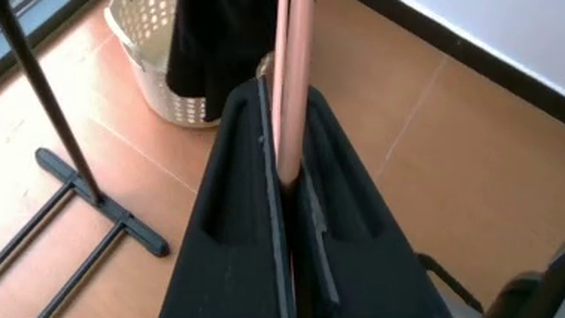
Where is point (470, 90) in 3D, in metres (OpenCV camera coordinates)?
(0.562, -0.210, 1.507)

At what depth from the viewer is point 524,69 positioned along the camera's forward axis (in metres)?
1.45

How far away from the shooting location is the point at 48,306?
1.06 meters

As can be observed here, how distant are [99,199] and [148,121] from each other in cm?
26.2

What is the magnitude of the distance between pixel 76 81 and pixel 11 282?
0.54 meters

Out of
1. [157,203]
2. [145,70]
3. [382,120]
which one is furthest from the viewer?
[382,120]

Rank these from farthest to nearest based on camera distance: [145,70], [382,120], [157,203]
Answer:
[382,120], [157,203], [145,70]

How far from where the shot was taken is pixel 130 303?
1.11 meters

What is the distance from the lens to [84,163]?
3.067 ft

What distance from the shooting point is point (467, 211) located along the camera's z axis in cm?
135.1

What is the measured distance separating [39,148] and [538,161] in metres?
1.36

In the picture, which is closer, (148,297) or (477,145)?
(148,297)

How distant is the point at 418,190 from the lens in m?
1.35

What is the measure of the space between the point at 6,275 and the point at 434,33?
135.6 centimetres

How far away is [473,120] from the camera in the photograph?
4.802 feet

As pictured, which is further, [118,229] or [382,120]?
[382,120]

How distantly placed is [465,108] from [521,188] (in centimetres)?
26.8

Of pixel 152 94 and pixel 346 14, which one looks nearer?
pixel 152 94

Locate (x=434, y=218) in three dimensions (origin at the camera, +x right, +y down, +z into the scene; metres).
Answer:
(0.393, 0.152, 1.326)

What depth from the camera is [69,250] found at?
112.6cm

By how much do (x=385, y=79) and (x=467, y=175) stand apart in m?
0.35

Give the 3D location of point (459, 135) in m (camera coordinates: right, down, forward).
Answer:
(0.503, -0.072, 1.439)

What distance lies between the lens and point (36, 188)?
3.819 ft
